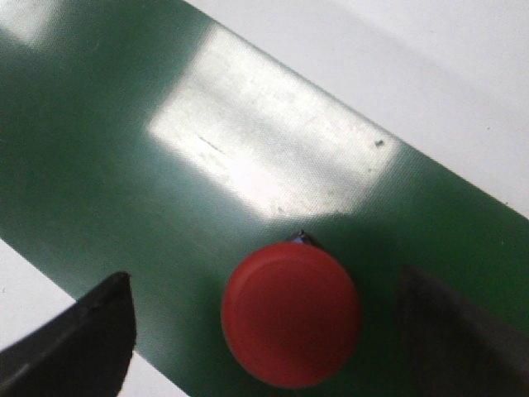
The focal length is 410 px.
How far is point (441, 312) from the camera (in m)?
0.090
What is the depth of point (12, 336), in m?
0.272
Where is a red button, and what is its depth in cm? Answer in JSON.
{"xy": [291, 305], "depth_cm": 11.1}
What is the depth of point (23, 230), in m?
0.200
